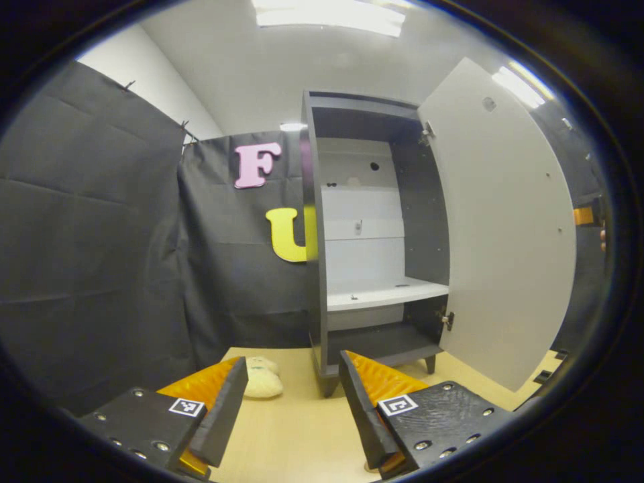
I'd like the distance from the camera to the surface at (272, 250). I need it in millimeters. Roughly is fine. -> About 1031 mm
I'd like the distance from the camera to the surface at (138, 380). I need it in millimeters. Roughly is fine. -> About 418 mm
I'd like the distance from the camera to the surface at (343, 228). I need it in millimeters. Roughly is fine. -> About 764 mm
